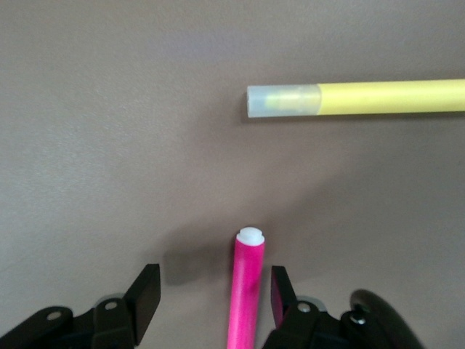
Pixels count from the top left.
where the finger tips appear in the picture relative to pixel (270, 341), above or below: above
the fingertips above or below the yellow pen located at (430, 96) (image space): below
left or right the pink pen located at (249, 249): right
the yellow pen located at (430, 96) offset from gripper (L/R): 11 cm right
